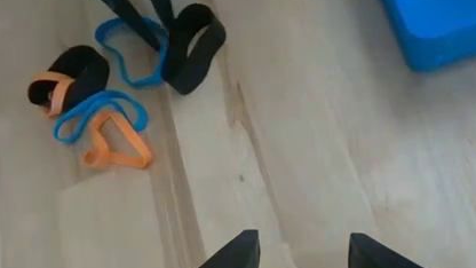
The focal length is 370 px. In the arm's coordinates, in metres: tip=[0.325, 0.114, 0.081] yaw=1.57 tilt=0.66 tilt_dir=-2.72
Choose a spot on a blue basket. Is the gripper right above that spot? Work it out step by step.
Blue basket: pixel (442, 1)
Spot straight below the gripper: (344, 257)
Error right in the picture ≈ 0.060 m
Error up in the picture ≈ 0.139 m
Picture right, in the arm's axes = (cos(yaw), sin(yaw)) = (cos(1.57), sin(1.57)) = (0.001, 1.000)
Picture up, in the arm's axes = (-sin(yaw), cos(yaw)) = (-1.000, 0.001)
Move = error right × picture right + error up × picture up = 0.060 × (0.001, 1.000) + 0.139 × (-1.000, 0.001) = (-0.139, 0.060) m
Goal = tip + move = (0.325, 0.114) + (-0.139, 0.060) = (0.186, 0.174) m
Distance to move = √((-0.139)² + 0.060²) = 0.151 m
Lined up (within 0.02 m)? 0.151 ≥ 0.02, so no
